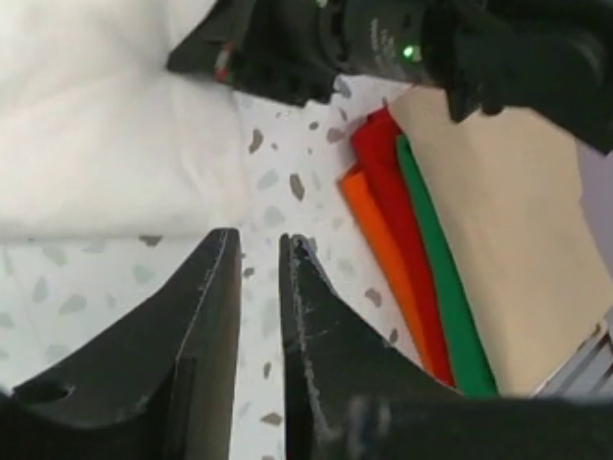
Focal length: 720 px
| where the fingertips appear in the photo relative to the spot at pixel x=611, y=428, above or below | Above. |
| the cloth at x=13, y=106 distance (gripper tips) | 10.6 inches. |
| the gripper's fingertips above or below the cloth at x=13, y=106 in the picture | Below. |
